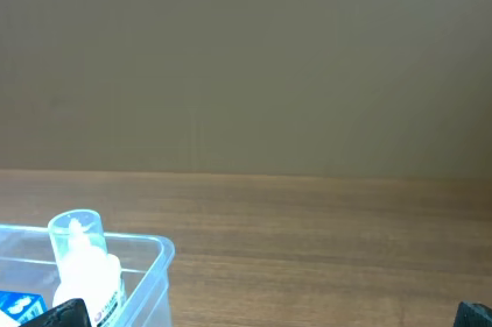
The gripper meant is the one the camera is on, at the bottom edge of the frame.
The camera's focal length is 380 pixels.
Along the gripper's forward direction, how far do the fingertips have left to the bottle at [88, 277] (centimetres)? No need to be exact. The fingertips would draw level with the bottle at [88, 277] after a forward move of 12 centimetres.
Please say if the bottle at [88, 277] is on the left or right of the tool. To bring the tool in line with the bottle at [88, 277], nudge it left.
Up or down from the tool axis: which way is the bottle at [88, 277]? For pointing at the bottle at [88, 277], the required vertical shift in gripper coordinates is down.
